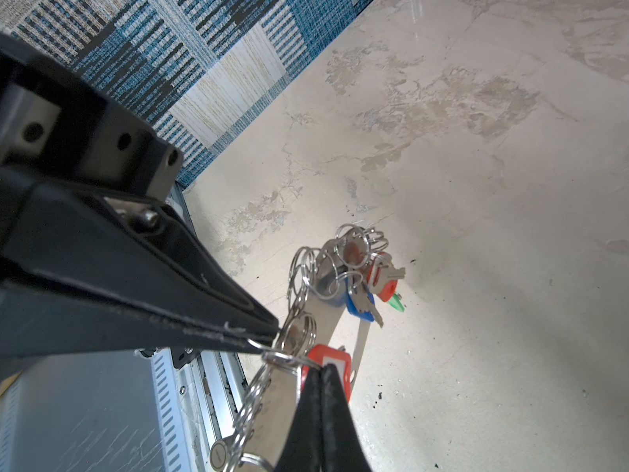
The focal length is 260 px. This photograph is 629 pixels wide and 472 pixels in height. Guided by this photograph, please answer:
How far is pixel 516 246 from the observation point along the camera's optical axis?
254 millimetres

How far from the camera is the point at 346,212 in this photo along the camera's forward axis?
366 mm

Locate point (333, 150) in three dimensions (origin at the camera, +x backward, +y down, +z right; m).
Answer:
(-0.427, -0.129, 0.031)

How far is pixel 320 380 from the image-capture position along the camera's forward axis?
0.085 m

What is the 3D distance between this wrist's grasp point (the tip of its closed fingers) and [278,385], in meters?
0.021

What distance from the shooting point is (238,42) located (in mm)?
544

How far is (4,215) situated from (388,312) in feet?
0.921

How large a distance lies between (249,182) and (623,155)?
48.3cm

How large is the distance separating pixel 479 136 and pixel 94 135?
1.205ft

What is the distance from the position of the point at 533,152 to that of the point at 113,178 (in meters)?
0.369

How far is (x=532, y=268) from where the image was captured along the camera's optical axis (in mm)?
242

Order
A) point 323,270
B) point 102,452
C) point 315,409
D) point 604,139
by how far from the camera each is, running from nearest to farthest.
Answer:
point 315,409 → point 323,270 → point 604,139 → point 102,452

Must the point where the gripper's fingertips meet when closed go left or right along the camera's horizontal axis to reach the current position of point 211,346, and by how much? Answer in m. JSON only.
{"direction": "left", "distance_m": 0.037}

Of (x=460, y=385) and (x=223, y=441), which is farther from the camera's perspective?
(x=460, y=385)

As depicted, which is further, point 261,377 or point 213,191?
point 213,191

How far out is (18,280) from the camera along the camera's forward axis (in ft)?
0.236

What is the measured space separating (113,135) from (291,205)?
32.6 cm

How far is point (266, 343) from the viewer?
10.5 centimetres

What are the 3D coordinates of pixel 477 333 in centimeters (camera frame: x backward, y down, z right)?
(-24.2, 8.4, 15.1)

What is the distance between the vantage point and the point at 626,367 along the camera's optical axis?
0.192 meters

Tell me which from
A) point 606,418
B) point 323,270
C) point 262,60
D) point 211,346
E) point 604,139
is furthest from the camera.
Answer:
point 262,60

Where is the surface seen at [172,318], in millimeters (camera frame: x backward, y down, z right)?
(-87, 25, -45)

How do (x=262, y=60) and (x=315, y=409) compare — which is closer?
(x=315, y=409)

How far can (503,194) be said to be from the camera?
0.916ft

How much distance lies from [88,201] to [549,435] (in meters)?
0.309

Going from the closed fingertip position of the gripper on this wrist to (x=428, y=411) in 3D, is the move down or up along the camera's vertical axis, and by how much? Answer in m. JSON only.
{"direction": "down", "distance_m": 0.097}

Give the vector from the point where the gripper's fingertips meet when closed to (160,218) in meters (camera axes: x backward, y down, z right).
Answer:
(-0.020, -0.056, -0.067)
